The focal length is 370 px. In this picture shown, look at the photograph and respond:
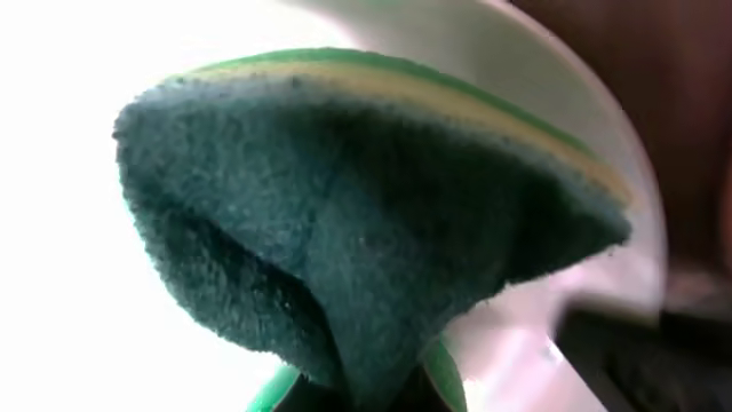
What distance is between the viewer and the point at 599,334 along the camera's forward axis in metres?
0.104

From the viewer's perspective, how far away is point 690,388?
0.092 metres

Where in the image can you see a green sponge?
(355, 218)

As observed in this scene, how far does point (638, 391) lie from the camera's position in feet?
0.326

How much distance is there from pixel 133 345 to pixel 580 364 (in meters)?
0.130

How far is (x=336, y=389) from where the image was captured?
6.5 cm

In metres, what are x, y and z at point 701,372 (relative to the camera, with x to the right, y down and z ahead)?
(0.081, 0.040, 0.089)

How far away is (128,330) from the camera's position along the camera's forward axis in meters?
0.104

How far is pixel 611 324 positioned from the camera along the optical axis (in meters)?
0.102

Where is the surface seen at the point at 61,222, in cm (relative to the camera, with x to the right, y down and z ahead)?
(-7.5, 0.4, 9.0)

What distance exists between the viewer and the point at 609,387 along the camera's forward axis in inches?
4.15

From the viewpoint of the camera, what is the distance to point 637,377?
0.323ft

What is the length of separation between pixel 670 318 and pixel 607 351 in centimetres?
1.8

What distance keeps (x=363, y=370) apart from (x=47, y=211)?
0.084 meters
